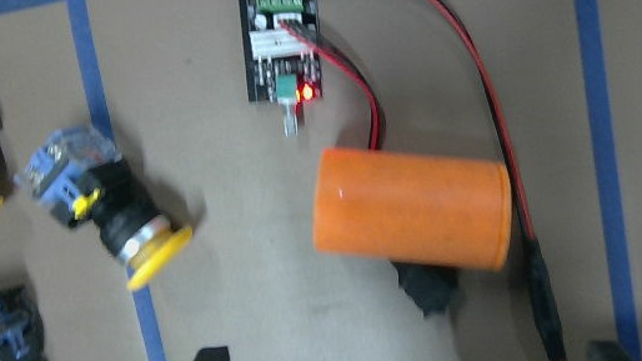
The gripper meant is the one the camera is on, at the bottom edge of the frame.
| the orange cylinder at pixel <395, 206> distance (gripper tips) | 9cm |
